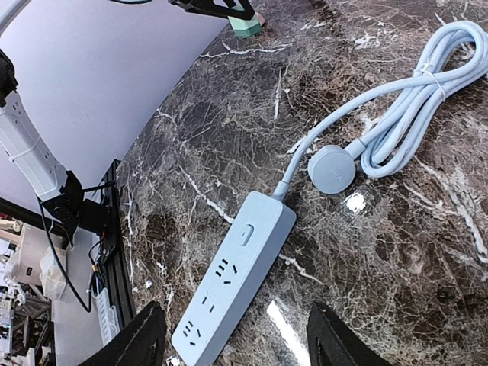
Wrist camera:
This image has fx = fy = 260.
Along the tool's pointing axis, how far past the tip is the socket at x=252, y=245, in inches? 4.1 inches
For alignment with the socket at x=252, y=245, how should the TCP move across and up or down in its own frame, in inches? right by 0.4 inches, down by 1.9 inches
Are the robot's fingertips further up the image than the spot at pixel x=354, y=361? yes
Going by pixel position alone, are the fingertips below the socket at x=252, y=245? yes
